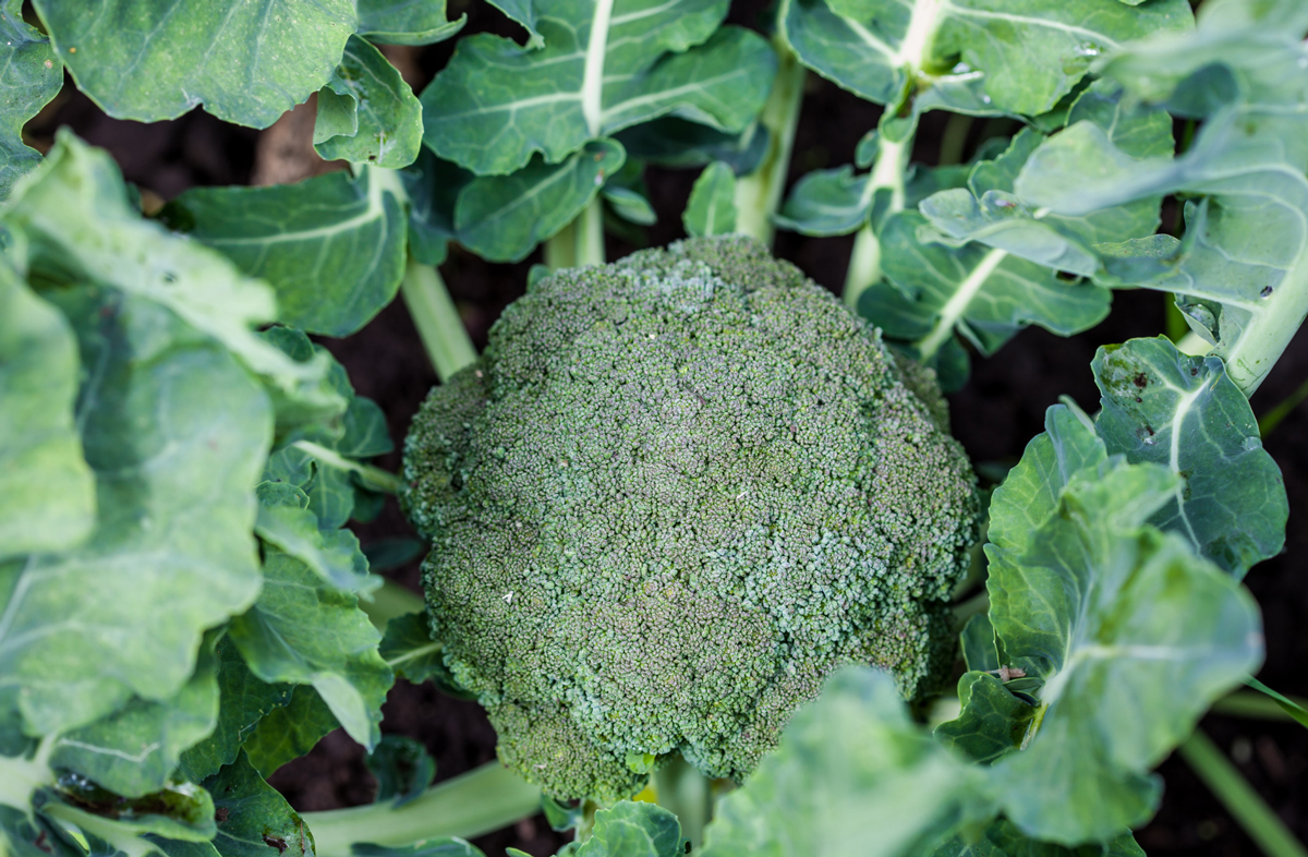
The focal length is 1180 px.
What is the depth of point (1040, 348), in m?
0.52
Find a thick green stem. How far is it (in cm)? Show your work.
Pixel: (779, 148)
Endpoints: (753, 234), (792, 51)
Size in the image = √((792 − 753)² + (234 − 51)²) = 187 px
True size ≈ 7.2 cm
Distance from the camera = focal length × true size / size in the image = 1180 × 7.2 / 187 = 45.4 cm
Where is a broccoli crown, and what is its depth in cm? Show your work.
Pixel: (682, 516)
Endpoints: (436, 634), (934, 390)
Size in the image = √((934 − 436)² + (634 − 390)²) = 555 px
True size ≈ 16.1 cm
Distance from the camera = focal length × true size / size in the image = 1180 × 16.1 / 555 = 34.2 cm
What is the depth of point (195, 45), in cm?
32.1
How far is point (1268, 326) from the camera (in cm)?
31.5
